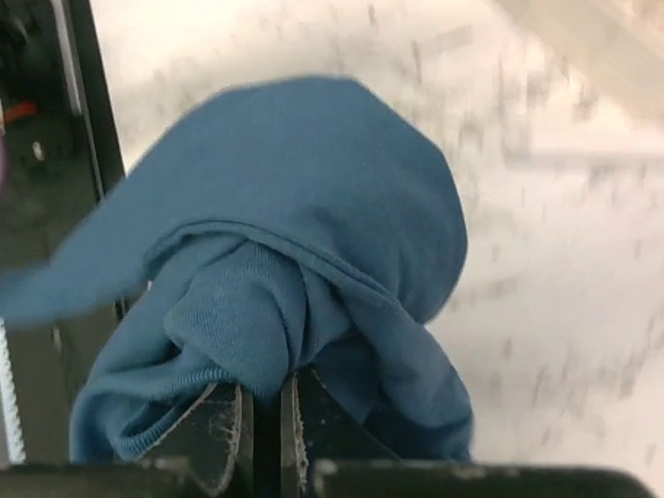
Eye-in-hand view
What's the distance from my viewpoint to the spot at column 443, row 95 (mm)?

about 563 millimetres

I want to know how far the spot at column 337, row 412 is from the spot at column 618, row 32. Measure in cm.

about 50.0 centimetres

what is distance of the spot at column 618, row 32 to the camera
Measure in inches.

about 19.3 inches

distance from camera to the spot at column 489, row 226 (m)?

about 0.532 metres

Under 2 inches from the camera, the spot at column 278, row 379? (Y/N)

N

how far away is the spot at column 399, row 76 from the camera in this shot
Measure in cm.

about 57.0 centimetres

